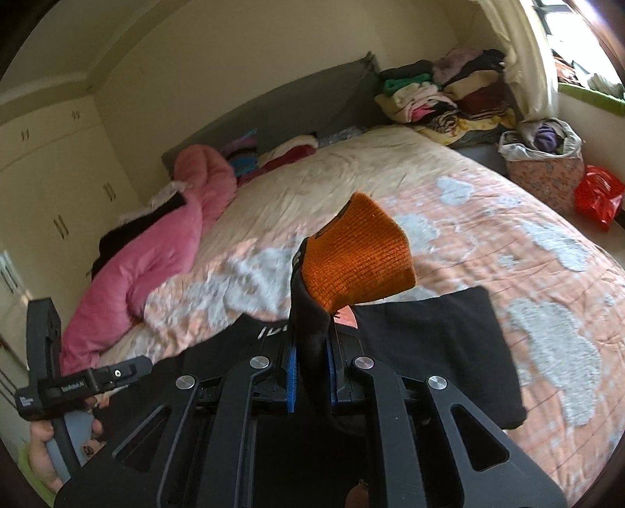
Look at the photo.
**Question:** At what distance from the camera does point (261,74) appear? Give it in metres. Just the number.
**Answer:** 1.630

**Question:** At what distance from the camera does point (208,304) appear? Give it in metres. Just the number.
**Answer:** 0.475

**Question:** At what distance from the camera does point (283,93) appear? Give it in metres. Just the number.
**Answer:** 1.623

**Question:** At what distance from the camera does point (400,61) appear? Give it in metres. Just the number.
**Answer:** 1.468

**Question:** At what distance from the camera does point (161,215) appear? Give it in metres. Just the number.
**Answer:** 0.811

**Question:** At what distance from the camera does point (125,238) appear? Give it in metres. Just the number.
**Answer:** 0.727

